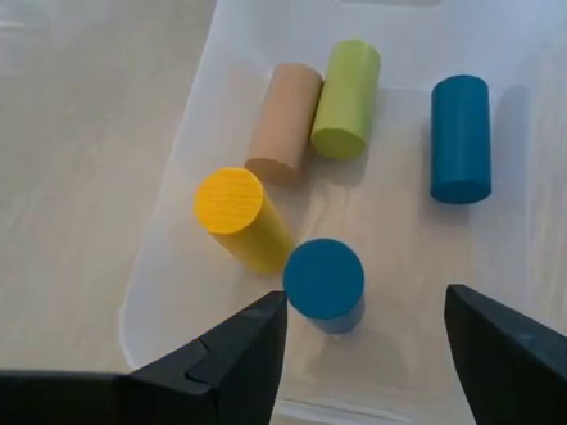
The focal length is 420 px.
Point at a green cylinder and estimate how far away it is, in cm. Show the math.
Pixel: (346, 95)
Opposite edges: (334, 158), (362, 40)
Size in the image = sqrt((362 - 334)^2 + (158 - 40)^2) = 121 px
True size: about 6.6 cm
Distance = focal length * true size / size in the image = 420 * 6.6 / 121 = 22.9 cm
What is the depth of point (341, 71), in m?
0.218
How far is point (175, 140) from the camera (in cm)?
25.5
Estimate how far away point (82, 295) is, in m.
0.226
